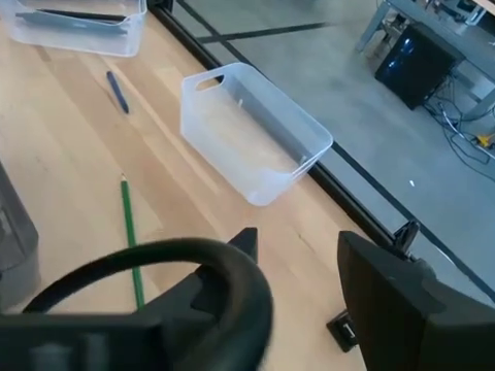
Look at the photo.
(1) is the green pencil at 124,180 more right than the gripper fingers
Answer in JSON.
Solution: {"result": false}
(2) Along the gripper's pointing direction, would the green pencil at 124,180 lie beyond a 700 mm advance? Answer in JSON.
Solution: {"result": false}
